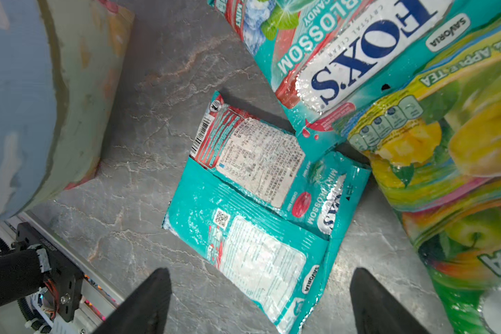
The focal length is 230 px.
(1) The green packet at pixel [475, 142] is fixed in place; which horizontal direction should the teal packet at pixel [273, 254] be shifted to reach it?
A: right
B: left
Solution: A
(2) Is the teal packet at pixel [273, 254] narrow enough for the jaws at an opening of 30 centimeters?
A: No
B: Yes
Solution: B
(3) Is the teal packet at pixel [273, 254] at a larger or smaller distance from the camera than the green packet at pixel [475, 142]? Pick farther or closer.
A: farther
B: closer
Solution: A
